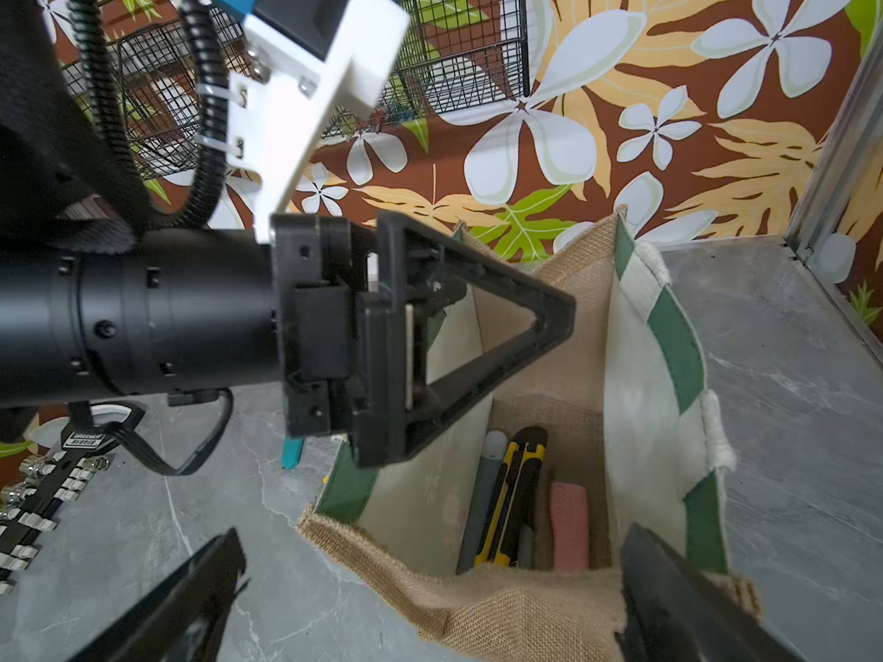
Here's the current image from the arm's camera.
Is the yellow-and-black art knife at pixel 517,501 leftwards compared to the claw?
no

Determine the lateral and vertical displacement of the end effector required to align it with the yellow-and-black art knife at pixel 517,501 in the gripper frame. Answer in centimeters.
8.8 cm right; 20.3 cm down

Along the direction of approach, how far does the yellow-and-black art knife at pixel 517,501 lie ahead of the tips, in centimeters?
19.8 cm

